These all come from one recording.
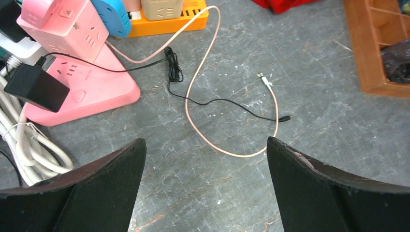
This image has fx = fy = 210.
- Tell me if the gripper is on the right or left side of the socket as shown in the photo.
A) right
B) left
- A
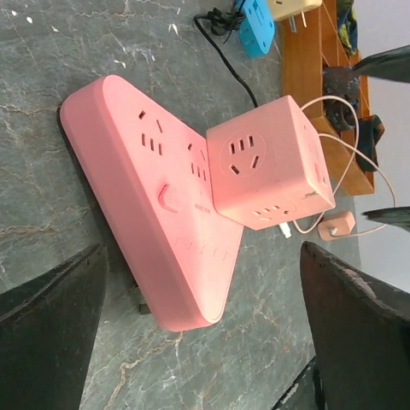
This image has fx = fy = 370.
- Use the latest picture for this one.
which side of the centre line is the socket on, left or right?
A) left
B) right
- A
